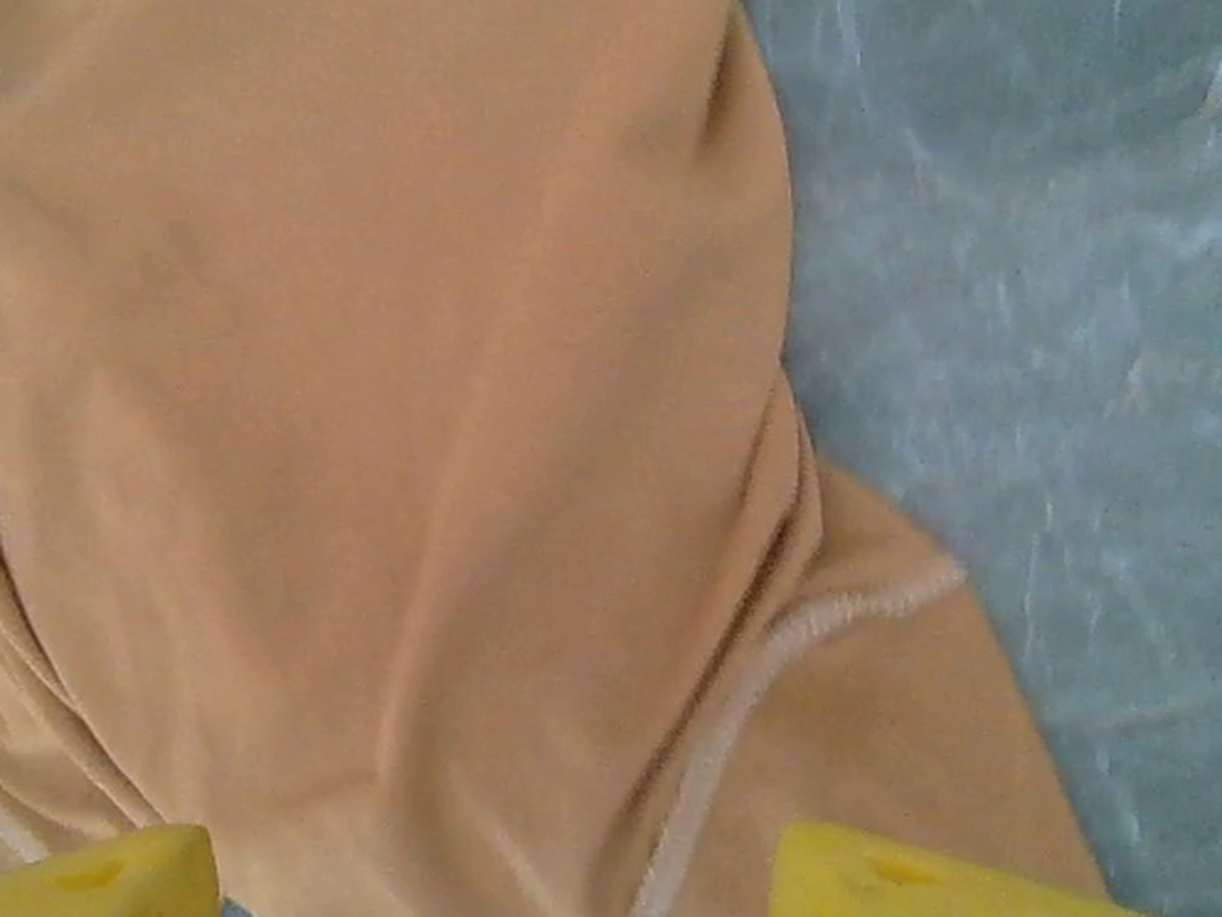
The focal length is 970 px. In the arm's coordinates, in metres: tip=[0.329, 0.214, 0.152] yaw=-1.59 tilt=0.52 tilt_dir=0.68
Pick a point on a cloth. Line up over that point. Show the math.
Cloth: at (360, 511)
Spot straight below the gripper: (672, 650)
Offset right in the picture: about -0.068 m
Offset up in the picture: about 0.026 m
Picture right, in the arm's axes = (cos(yaw), sin(yaw)) = (cos(-1.59), sin(-1.59)) = (-0.019, -1.000)
Picture up, in the arm's axes = (-sin(yaw), cos(yaw)) = (1.000, -0.019)
Move = offset right * picture right + offset up * picture up = -0.068 * (-0.019, -1.000) + 0.026 * (1.000, -0.019) = (0.027, 0.068) m
Target = tip + move = (0.329, 0.214) + (0.027, 0.068) = (0.356, 0.282) m
Length of the move = sqrt(0.027^2 + 0.068^2) = 0.073 m
Lined up to begin with (within 0.02 m)? 0.073 >= 0.02, so no
